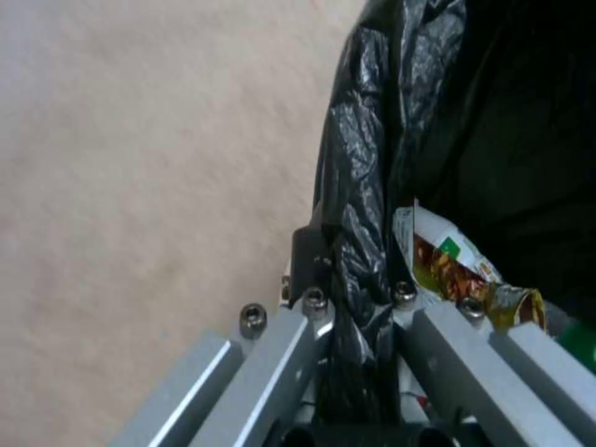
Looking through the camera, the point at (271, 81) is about 53.6cm away.
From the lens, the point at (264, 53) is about 56.4cm away.
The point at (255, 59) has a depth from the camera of 55.6cm.
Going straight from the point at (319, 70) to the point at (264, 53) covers 10.6cm.
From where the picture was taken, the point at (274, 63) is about 55.5cm away.
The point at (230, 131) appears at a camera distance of 49.2cm.
